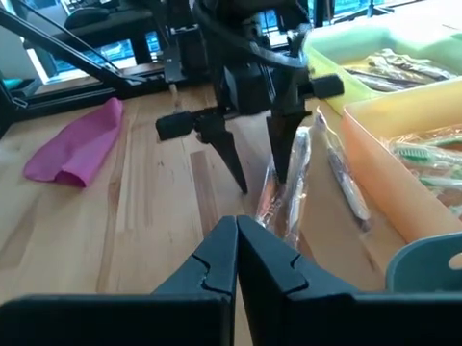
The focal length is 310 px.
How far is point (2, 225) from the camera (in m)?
0.349
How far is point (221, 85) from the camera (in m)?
0.279
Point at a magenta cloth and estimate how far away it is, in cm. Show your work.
Pixel: (93, 134)
Endpoints: (47, 181), (120, 119)
Size in the image = sqrt((120 - 47)^2 + (181 - 119)^2) = 96 px
Physical size ≈ 14.5 cm
Distance from the camera = focal length * physical size / size in the image = 310 * 14.5 / 96 = 46.8 cm
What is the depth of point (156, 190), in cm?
35.7
